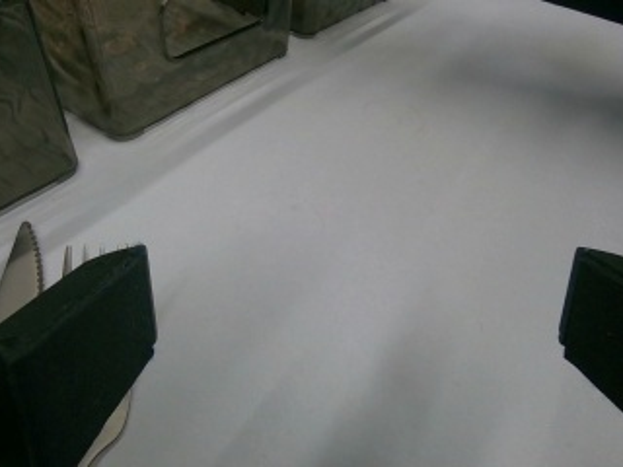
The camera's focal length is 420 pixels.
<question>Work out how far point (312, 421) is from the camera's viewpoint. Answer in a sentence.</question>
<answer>Point (312, 421) lies at roughly 13.8 centimetres from the camera.</answer>
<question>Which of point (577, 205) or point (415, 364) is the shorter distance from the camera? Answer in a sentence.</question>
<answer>Comparing how far point (577, 205) and point (415, 364) are from the camera, the nearer is point (415, 364).</answer>
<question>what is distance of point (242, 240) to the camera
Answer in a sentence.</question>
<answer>The estimated depth of point (242, 240) from the camera is 18.5 centimetres.</answer>
